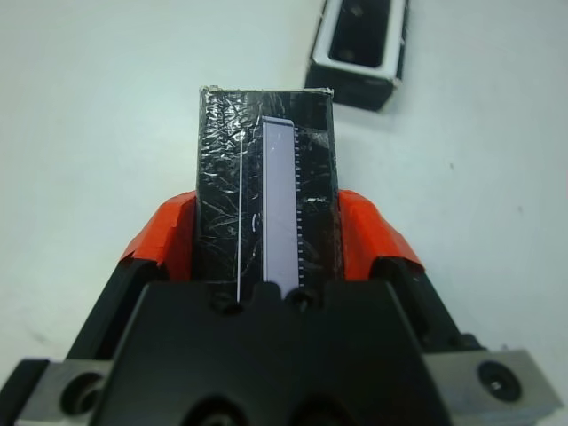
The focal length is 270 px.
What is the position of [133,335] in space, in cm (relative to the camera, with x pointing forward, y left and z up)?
(5.0, 2.5, -2.1)

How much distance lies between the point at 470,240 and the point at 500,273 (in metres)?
0.020

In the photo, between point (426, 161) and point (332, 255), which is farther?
point (426, 161)

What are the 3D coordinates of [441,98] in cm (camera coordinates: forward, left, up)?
(15.6, -10.3, 7.3)

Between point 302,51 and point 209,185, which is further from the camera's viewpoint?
point 302,51

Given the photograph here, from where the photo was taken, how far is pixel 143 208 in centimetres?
13.6

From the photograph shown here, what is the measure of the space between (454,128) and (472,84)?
0.122ft

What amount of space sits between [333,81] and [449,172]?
7.8 cm

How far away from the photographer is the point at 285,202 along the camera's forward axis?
0.346 feet

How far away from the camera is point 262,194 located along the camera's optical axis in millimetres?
106

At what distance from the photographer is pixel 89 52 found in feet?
0.562

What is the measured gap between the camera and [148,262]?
0.249 feet

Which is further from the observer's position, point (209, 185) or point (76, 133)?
point (76, 133)

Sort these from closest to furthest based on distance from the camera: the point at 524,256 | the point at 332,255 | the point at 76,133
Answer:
1. the point at 332,255
2. the point at 524,256
3. the point at 76,133

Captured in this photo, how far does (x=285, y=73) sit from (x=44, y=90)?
14.9cm

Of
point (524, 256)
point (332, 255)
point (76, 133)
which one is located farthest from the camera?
point (76, 133)

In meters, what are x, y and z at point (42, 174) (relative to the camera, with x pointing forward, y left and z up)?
(0.143, 0.122, 0.026)

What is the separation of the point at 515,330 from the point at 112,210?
197 millimetres

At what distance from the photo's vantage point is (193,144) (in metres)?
0.148

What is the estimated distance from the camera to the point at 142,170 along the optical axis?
14.3cm

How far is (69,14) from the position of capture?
18.4 cm

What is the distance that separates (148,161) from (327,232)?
0.104 meters

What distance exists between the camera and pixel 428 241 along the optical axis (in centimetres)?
12.8
